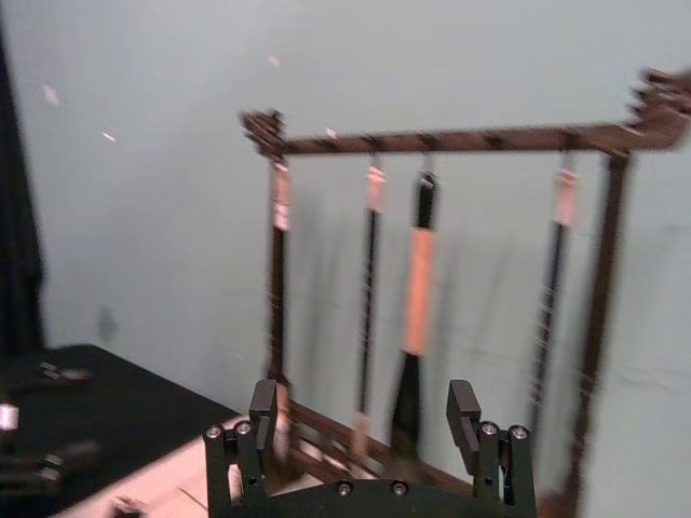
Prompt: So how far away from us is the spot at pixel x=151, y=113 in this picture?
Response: Roughly 67.3 cm.

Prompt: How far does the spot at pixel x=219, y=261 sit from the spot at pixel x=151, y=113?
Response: Roughly 27.4 cm.

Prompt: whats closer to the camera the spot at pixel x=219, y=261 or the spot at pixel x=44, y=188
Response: The spot at pixel x=219, y=261.

